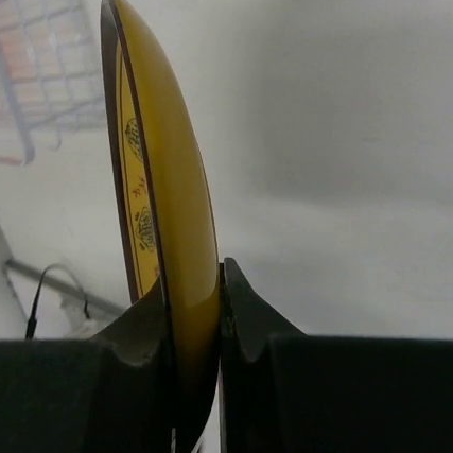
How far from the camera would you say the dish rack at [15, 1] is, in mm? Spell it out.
Four hundred fifty-one millimetres.

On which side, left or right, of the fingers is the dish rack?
Left.

